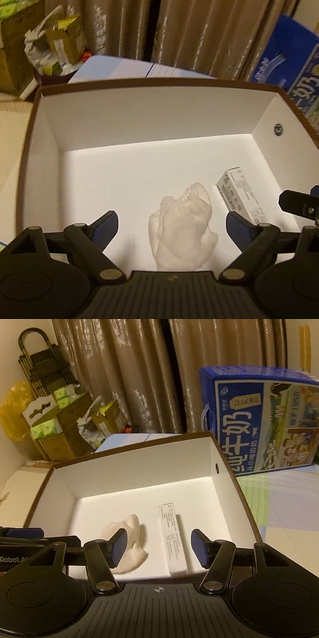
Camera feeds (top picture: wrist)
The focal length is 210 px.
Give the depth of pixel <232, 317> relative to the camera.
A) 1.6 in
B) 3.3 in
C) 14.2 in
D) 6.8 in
A
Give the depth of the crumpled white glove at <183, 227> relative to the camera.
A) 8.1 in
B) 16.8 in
A
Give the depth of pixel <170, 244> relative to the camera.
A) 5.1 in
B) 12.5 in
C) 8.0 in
C
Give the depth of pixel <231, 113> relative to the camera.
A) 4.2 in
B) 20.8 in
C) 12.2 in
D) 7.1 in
C
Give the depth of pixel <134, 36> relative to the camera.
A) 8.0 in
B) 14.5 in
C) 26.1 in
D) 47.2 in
D
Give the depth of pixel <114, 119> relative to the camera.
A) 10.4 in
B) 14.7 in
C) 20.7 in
A
